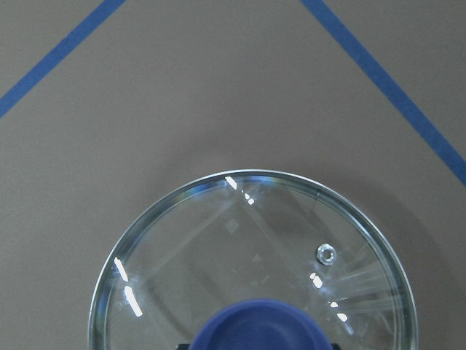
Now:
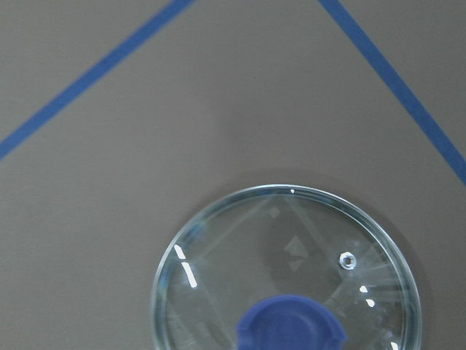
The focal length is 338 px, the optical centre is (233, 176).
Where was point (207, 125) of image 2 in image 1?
[162, 110]
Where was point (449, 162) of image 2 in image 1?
[419, 131]
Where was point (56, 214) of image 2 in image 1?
[13, 215]
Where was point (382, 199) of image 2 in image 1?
[351, 175]
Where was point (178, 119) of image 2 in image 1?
[132, 107]
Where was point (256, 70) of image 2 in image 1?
[209, 48]
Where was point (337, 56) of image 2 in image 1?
[293, 27]
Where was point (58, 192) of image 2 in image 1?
[13, 193]
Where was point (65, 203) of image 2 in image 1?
[22, 204]
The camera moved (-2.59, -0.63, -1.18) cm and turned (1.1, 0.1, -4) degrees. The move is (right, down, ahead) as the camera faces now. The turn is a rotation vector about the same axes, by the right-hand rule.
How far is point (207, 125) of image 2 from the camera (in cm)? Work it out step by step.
In image 1: (162, 110)
Lens distortion: small
Corrected for the turn = (162, 110) rotated by (-1.1, -0.1, 4) degrees = (166, 112)
Shift in x = 166 - 207 = -41 px
Pixels from centre = 166 - 233 = -67 px
Depth = (focal length · move right - pixels from centre · move ahead) / shift = (338 · (-2.59) - (-67) · (-1.18)) / (-41) = (-875.42 - 79.06) / (-41) = -954.48 / (-41) = 23.3 cm
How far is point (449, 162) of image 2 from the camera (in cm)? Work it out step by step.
In image 1: (419, 131)
Lens distortion: small
Corrected for the turn = (419, 131) rotated by (-1.1, -0.1, 4) degrees = (420, 151)
Shift in x = 420 - 449 = -29 px
Pixels from centre = 420 - 233 = 187 px
Depth = (focal length · move right - pixels from centre · move ahead) / shift = (338 · (-2.59) - 187 · (-1.18)) / (-29) = (-875.42 - (-220.66)) / (-29) = -654.76 / (-29) = 22.6 cm
